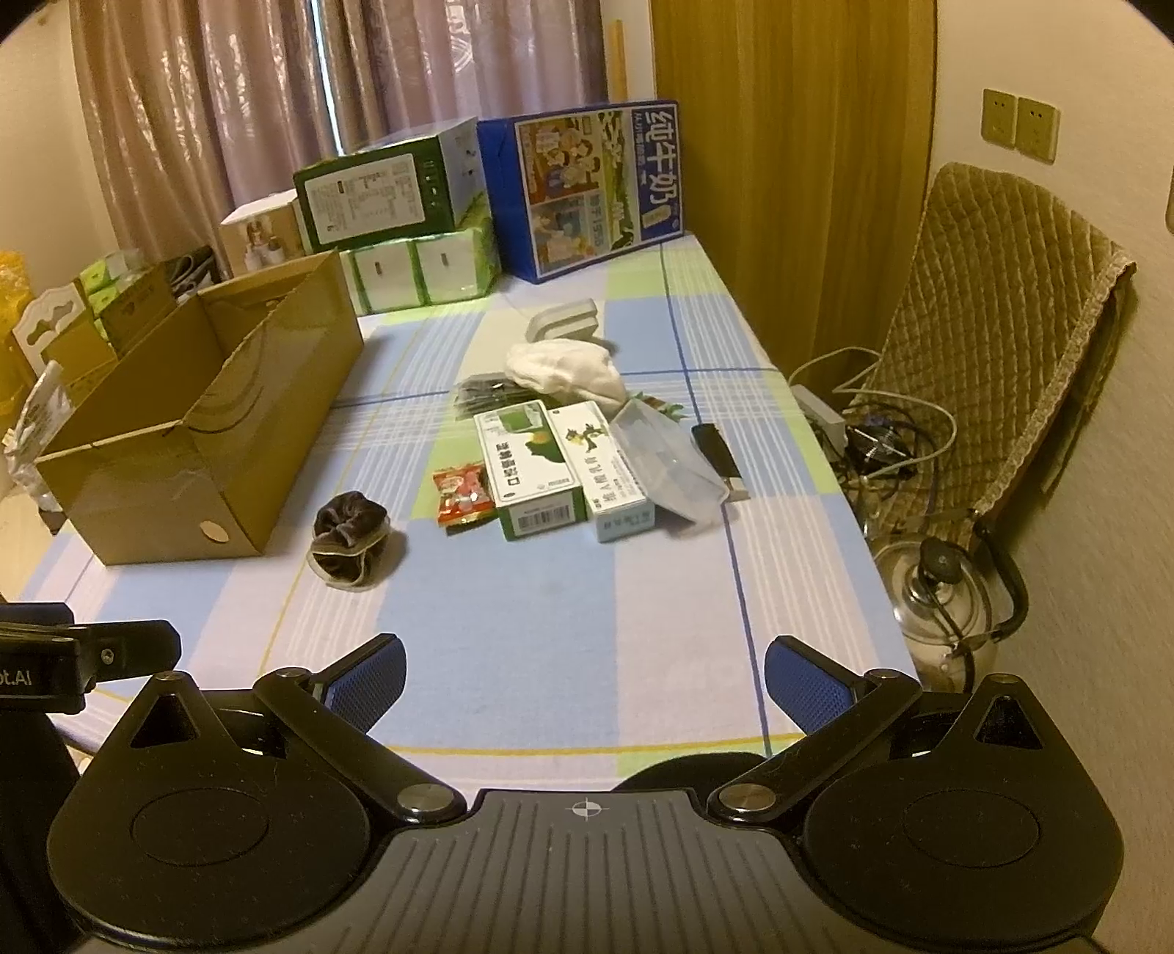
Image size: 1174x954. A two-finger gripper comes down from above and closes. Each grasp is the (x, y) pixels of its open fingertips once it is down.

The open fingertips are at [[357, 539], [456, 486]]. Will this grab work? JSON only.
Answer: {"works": false, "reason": "finger_hits_object"}

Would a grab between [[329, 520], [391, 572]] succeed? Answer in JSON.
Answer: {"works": true}

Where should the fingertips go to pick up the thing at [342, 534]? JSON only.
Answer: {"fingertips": [[301, 580], [405, 519]]}

